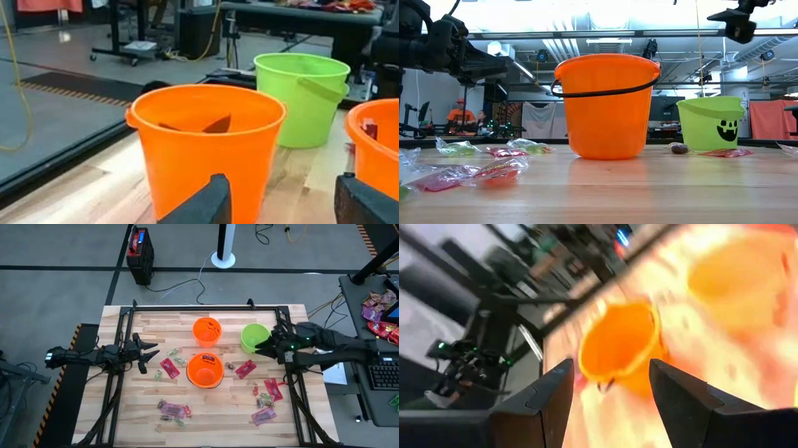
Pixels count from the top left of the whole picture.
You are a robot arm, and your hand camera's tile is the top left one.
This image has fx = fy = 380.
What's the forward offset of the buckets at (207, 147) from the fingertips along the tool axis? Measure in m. 0.18 meters
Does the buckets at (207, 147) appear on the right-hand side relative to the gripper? No
